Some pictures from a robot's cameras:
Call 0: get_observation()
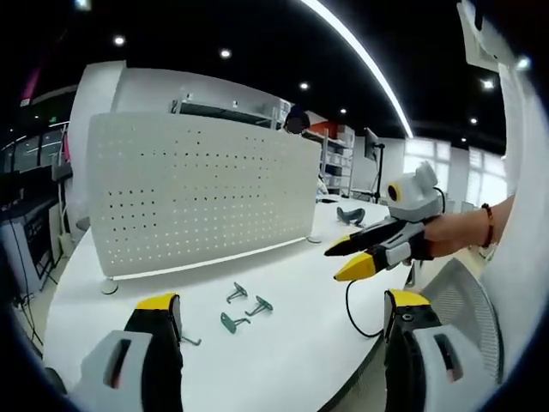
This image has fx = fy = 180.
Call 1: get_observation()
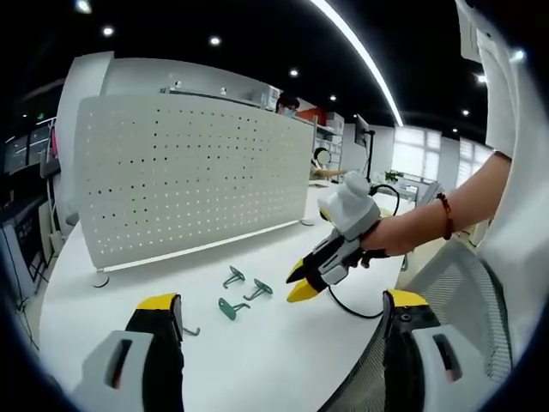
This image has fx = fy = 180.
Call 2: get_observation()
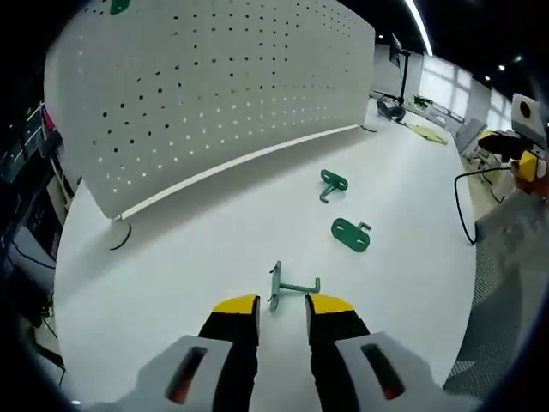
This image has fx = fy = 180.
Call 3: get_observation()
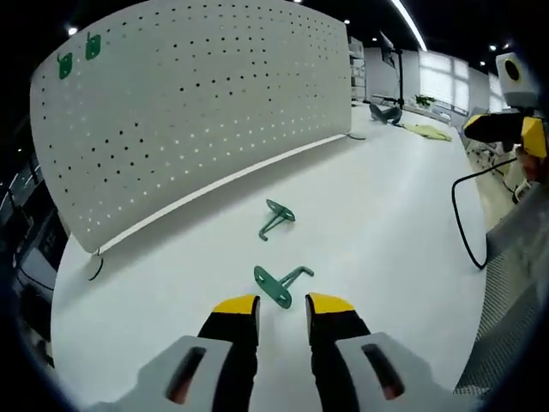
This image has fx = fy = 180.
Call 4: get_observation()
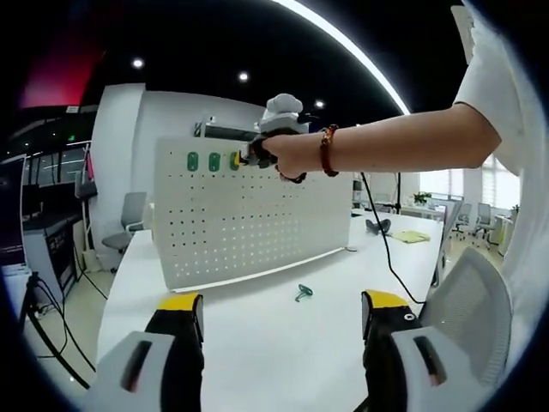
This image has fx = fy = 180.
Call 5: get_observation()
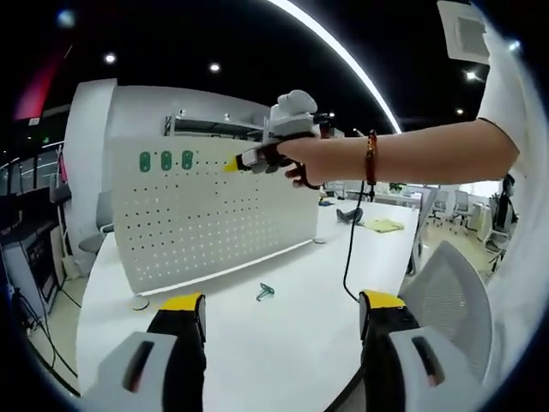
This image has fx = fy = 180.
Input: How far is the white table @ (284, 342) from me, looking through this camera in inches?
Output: approx. 9.9 inches
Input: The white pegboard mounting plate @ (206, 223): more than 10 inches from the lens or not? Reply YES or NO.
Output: YES
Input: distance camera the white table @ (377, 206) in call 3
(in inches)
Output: approx. 8.6 inches
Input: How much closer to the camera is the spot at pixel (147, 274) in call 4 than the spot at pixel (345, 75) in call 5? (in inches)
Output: 81.1 inches
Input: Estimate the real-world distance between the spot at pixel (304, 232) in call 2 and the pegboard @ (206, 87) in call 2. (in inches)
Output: approx. 8.9 inches
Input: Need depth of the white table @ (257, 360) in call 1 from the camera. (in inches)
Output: approx. 6.8 inches
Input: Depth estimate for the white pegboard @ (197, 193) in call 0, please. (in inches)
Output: approx. 15.4 inches
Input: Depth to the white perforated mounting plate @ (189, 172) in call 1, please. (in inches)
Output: approx. 14.1 inches
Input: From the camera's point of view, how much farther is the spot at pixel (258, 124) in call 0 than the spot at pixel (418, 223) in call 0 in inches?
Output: approx. 111.9 inches
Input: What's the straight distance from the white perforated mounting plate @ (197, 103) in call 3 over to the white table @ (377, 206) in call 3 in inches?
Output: approx. 11.7 inches
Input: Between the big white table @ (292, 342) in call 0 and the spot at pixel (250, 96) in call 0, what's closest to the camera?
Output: the big white table @ (292, 342) in call 0
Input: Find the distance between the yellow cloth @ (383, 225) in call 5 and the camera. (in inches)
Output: approx. 36.7 inches
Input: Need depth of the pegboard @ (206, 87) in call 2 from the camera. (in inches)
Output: approx. 7.4 inches
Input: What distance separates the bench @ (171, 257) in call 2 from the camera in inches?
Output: approx. 6.5 inches
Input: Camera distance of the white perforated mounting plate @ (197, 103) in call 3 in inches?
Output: approx. 8.5 inches
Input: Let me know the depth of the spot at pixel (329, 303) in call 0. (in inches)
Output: approx. 13.2 inches
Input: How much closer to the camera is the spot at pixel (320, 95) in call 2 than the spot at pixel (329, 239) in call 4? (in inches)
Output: 13.8 inches
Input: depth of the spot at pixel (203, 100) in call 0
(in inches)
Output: approx. 92.2 inches
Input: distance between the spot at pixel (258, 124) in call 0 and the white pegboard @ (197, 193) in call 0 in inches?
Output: approx. 120.0 inches
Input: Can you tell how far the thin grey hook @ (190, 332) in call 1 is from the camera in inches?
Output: approx. 7.7 inches
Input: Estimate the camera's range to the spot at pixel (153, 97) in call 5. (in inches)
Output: approx. 73.7 inches
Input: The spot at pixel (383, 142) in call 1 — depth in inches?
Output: approx. 185.3 inches
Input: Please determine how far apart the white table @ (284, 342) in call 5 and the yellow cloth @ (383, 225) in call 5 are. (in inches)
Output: approx. 36.2 inches
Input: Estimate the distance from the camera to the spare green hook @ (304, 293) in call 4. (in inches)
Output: approx. 16.2 inches
